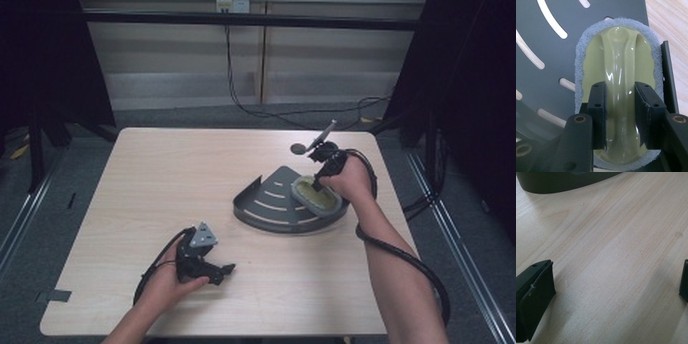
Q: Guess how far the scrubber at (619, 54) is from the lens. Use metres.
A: 0.108 meters
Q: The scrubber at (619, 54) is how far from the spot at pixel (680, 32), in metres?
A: 0.101 meters
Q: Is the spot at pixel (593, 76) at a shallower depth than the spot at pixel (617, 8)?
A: yep
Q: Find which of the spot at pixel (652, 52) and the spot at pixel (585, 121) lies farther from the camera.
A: the spot at pixel (652, 52)
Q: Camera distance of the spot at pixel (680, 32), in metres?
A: 0.168 meters
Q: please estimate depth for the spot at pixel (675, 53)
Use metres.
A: 0.168 meters
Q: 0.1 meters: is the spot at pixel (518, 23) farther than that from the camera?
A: yep
